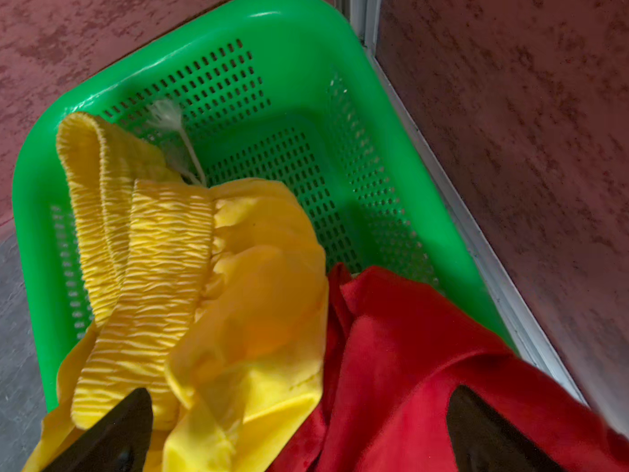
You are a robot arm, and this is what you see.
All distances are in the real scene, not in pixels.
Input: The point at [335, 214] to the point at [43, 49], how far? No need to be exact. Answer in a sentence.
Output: The distance is about 0.25 m.
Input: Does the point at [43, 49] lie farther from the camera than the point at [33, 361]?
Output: No.
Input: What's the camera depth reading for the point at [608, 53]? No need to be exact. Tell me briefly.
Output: 0.14 m.
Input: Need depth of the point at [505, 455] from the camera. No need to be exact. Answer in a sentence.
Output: Its depth is about 0.07 m.
